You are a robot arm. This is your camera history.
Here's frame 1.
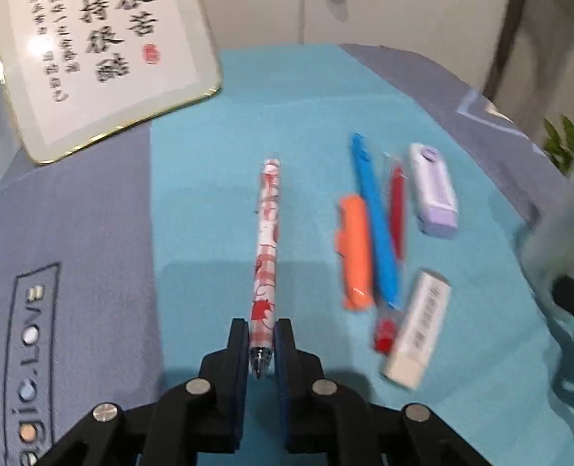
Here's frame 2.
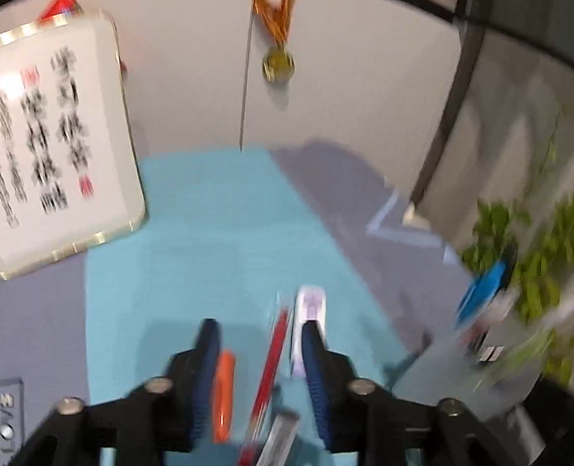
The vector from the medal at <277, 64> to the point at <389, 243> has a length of 0.405 meters.
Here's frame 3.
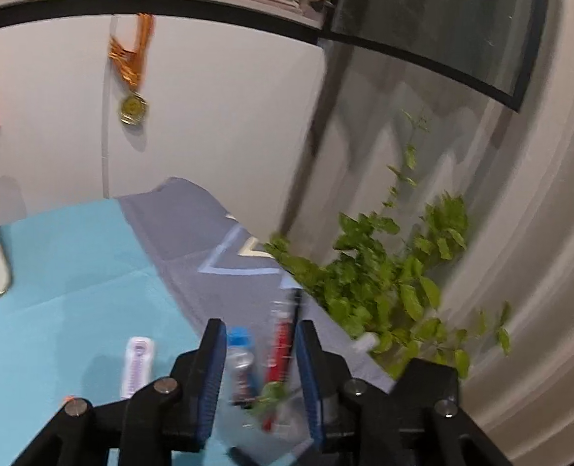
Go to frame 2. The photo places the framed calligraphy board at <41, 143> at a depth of 0.205 meters.
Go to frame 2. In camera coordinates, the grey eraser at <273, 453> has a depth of 0.149 meters.
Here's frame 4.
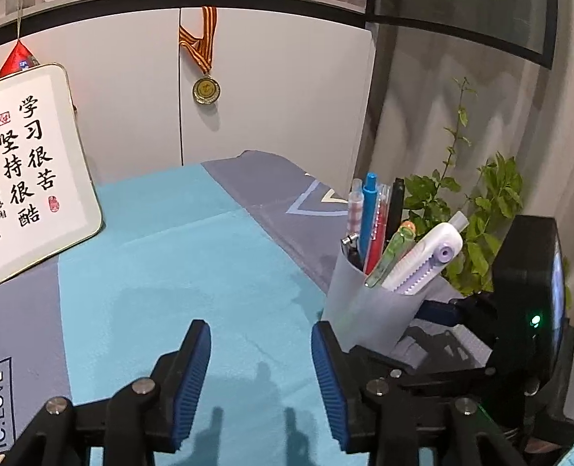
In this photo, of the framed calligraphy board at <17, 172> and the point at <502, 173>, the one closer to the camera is the framed calligraphy board at <17, 172>.
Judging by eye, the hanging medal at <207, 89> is 0.593 meters from the camera.
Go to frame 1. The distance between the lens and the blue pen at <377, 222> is 0.150 meters.
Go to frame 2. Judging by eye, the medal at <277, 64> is 0.519 meters from the camera.
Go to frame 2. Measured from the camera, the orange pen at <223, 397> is 0.173 meters away.
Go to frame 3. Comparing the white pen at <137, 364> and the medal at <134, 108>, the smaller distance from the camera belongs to the white pen.
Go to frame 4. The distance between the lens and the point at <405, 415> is 0.062 meters.
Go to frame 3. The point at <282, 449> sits 0.209 meters from the camera.
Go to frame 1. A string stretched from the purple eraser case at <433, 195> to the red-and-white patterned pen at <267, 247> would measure 0.104 meters.
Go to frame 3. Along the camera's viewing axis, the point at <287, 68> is 0.671 meters out.
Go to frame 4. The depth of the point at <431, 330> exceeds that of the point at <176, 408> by 0.200 meters.
